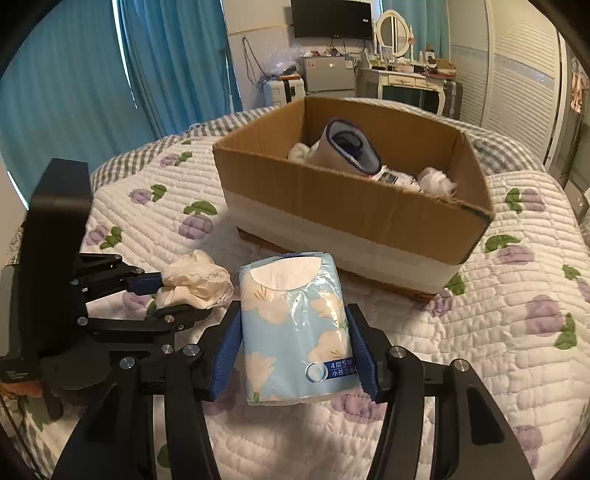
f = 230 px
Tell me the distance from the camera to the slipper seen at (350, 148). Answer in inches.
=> 7.0 in.
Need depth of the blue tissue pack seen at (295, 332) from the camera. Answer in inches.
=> 3.7 in.
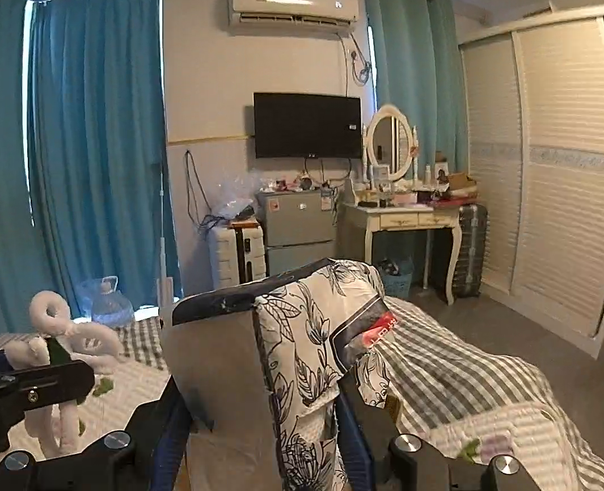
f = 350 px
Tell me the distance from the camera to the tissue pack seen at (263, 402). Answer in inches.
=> 3.1 in.
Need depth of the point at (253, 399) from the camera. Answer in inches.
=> 3.1 in.
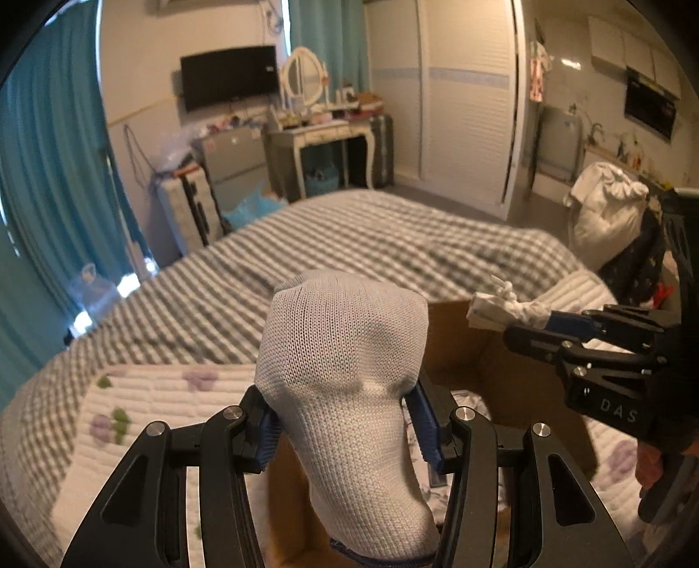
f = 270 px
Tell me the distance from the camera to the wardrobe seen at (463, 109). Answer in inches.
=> 61.2 in.
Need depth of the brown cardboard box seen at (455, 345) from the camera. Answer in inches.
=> 9.6 in.
